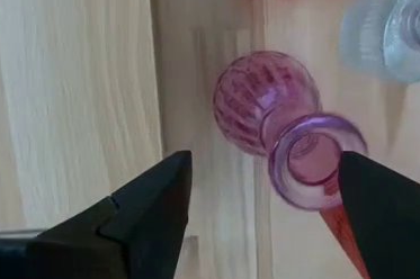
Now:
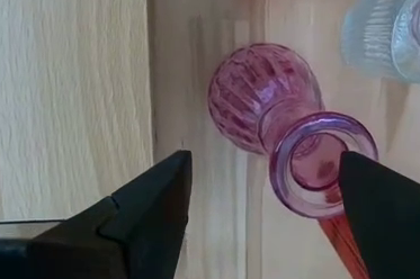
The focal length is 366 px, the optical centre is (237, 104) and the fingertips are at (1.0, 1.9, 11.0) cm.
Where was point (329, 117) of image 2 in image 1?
[320, 118]
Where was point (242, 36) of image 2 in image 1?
[244, 45]
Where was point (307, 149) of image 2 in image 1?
[306, 148]
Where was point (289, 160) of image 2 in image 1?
[286, 158]
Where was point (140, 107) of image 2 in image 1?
[149, 115]
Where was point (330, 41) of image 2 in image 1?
[327, 46]
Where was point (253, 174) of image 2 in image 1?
[260, 176]
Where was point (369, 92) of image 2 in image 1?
[369, 94]
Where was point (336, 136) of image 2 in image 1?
[330, 136]
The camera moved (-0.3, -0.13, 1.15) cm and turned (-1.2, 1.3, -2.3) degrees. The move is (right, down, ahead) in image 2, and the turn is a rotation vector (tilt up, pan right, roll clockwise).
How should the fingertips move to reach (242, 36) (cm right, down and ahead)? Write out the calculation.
Match in image 1: (244, 45)
Lens distortion: small
Without the rotation = (244, 45) rotated by (1.2, -1.3, 2.3) degrees = (238, 37)
Disparity in x = 238 - 242 = -4 px, too small to triangulate
Estimated depth ≈ 24.5 cm
Right of the camera = (x - centre x) * depth / focal length = (242 - 237) * 24.5 / 366 = 0.3 cm
Down from the camera = (y - centre y) * depth / focal length = (36 - 104) * 24.5 / 366 = -4.6 cm
Offset = (right, down, depth) - fingertips = (0.3, -4.6, 24.5) - (1.0, 1.9, 11.0) = (-0.7, -6.5, 13.5) cm
Would closing now pinch that exact spot? no
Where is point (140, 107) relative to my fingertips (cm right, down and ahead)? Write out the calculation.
Match in image 1: (149, 115)
Lens distortion: small
Without the rotation = (149, 115) rotated by (1.2, -1.3, 2.3) degrees = (140, 104)
Disparity in y = 104 - 107 = -3 px, too small to triangulate
Estimated depth ≈ 20.3 cm
Right of the camera = (x - centre x) * depth / focal length = (140 - 237) * 20.3 / 366 = -5.4 cm
Down from the camera = (y - centre y) * depth / focal length = (107 - 104) * 20.3 / 366 = 0.2 cm
Offset = (right, down, depth) - fingertips = (-5.4, 0.2, 20.3) - (1.0, 1.9, 11.0) = (-6.4, -1.7, 9.3) cm
Would closing now pinch that exact spot? no
